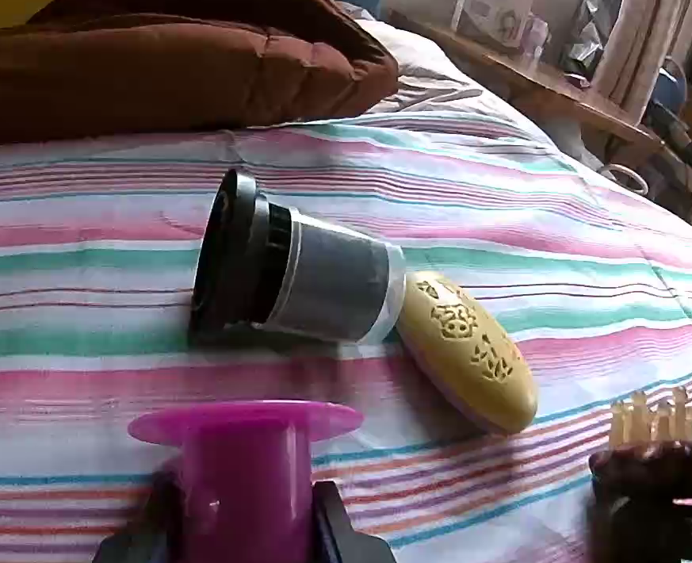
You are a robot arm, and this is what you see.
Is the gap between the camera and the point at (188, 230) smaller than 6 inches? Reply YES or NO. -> NO.
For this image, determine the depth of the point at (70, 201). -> 7.9 inches.
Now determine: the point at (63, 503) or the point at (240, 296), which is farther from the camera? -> The point at (240, 296).
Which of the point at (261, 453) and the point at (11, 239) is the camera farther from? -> The point at (11, 239).
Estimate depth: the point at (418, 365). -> 6.9 inches.
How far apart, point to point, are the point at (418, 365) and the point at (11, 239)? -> 6.9 inches.
